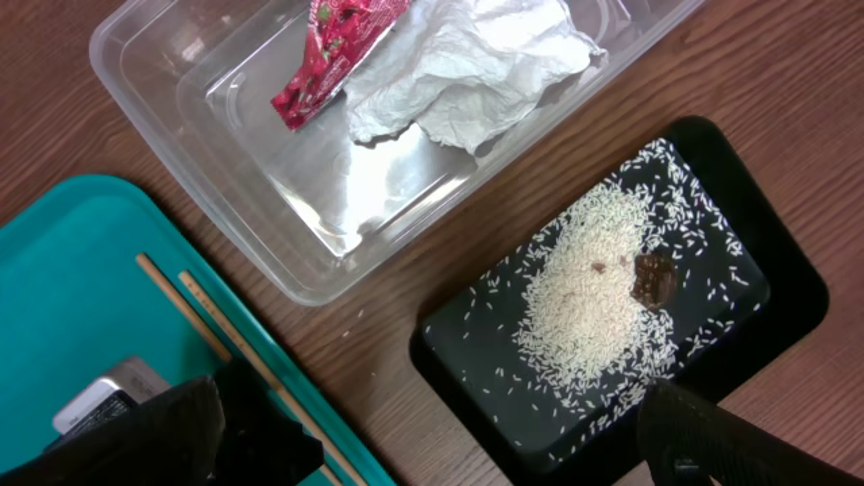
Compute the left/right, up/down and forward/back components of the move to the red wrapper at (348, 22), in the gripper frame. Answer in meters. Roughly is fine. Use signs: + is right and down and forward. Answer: -0.05, -0.08, 0.25
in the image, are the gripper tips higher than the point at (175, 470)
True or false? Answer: true
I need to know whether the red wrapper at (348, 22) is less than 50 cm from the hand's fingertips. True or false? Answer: true
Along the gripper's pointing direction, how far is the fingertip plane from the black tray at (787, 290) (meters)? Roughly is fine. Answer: 0.23
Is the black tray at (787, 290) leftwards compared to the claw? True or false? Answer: false
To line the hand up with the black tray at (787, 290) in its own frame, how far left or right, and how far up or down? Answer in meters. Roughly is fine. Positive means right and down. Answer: 0.28, 0.11
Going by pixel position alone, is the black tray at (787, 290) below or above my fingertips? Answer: above
